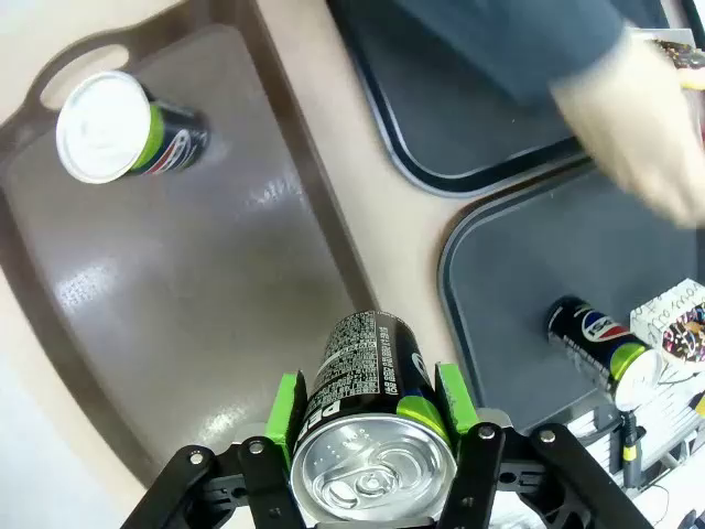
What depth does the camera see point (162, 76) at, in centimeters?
24.7 cm or so.
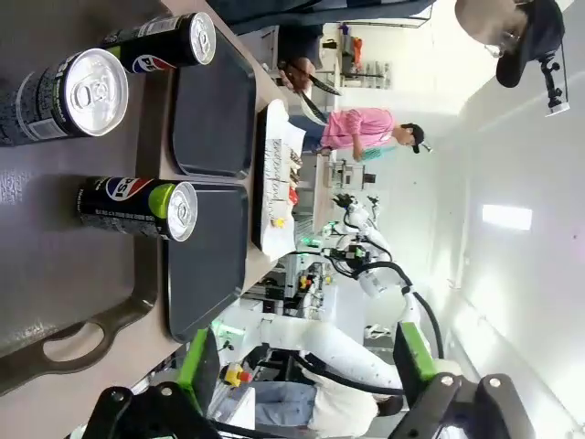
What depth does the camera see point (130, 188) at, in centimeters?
26.2 cm or so.
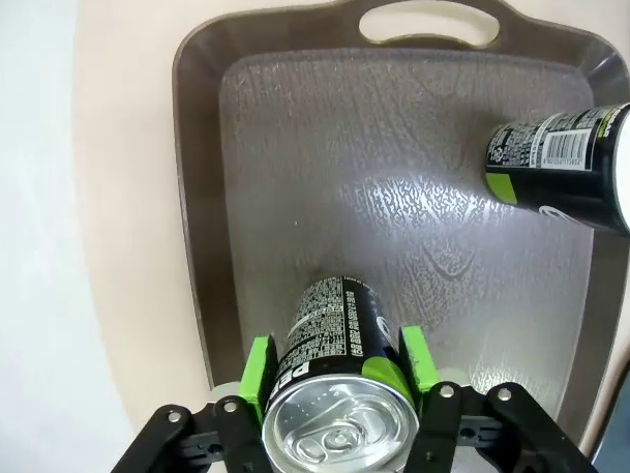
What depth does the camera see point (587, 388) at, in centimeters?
22.7 cm or so.
